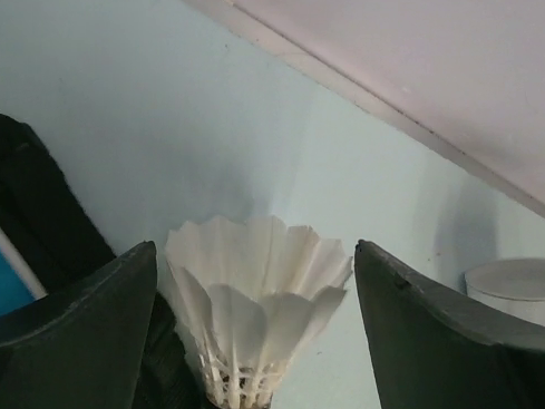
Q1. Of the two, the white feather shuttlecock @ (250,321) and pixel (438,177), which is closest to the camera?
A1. The white feather shuttlecock @ (250,321).

